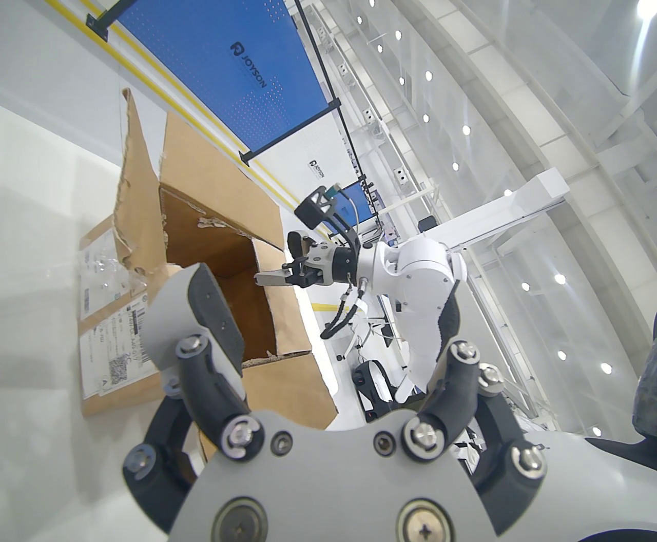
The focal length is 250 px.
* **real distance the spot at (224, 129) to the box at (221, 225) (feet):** 8
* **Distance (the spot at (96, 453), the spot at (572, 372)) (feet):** 29
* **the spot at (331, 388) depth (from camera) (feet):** 3
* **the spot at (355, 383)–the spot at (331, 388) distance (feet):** 7
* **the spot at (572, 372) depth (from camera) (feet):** 19
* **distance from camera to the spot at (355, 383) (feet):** 9
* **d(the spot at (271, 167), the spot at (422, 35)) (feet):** 23
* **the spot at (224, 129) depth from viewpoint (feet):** 7
